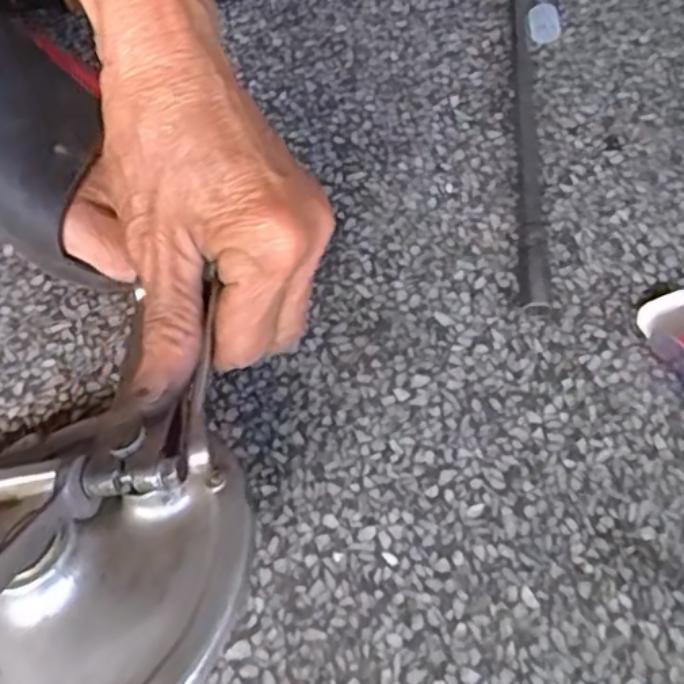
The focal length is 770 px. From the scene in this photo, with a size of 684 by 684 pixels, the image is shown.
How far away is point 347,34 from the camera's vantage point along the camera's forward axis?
42.9cm

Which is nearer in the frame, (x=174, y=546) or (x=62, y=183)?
(x=174, y=546)

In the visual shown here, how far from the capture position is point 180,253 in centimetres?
25.4

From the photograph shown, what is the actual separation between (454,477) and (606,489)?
0.194 feet

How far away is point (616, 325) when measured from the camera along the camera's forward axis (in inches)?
13.50

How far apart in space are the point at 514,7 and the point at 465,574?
31.2cm

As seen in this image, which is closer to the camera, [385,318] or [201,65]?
[201,65]

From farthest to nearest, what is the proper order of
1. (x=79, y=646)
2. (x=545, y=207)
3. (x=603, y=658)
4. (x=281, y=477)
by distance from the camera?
1. (x=545, y=207)
2. (x=281, y=477)
3. (x=603, y=658)
4. (x=79, y=646)

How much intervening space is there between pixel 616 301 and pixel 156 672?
0.24 meters

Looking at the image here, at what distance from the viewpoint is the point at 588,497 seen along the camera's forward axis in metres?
0.31

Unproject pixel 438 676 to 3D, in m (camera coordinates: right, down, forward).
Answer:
(0.034, 0.117, 0.286)

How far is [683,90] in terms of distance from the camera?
404 millimetres

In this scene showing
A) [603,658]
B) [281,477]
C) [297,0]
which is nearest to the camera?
[603,658]

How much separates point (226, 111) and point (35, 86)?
135 millimetres

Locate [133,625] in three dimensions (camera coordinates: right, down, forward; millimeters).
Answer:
(-63, 84, 239)

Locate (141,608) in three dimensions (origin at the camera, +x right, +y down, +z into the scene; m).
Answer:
(-0.061, 0.080, 0.241)

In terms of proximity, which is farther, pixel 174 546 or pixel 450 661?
pixel 450 661

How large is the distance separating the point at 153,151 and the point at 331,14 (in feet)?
0.80

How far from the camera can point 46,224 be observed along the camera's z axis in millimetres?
332

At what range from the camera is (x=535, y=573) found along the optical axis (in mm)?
299

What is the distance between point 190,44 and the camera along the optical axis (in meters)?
0.25

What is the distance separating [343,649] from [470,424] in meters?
0.10

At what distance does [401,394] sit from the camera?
33.2cm
